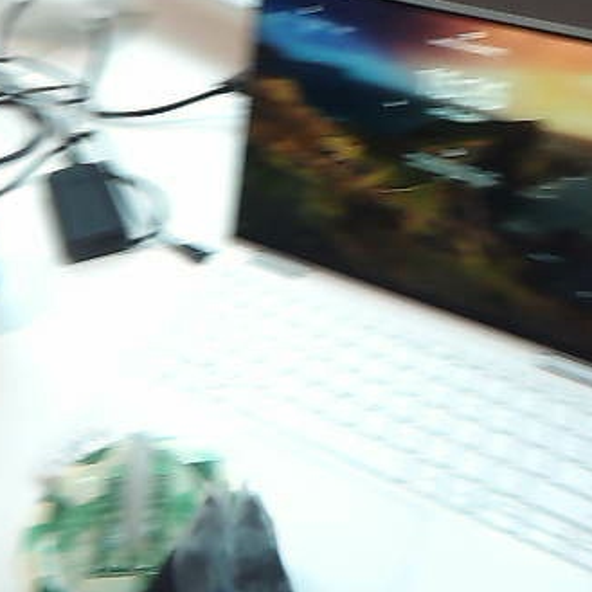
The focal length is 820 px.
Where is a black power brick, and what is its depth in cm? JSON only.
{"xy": [89, 216], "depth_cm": 59.7}
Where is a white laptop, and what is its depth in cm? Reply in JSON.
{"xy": [418, 348], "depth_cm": 51.1}
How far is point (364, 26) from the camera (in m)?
0.51
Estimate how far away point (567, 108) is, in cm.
47.0
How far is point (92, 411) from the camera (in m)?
0.48
